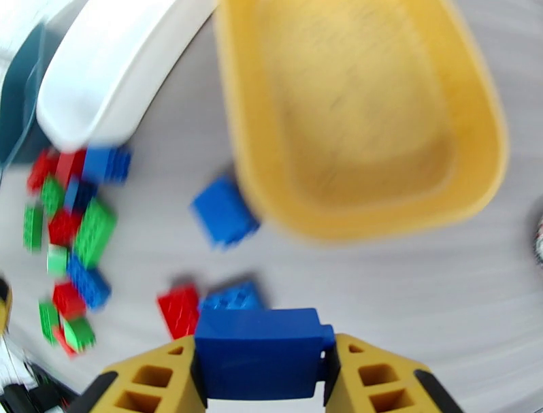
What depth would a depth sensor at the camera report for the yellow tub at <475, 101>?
14.1 centimeters from the camera.
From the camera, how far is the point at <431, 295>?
18.2 centimeters, roughly.
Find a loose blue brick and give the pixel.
<223, 210>
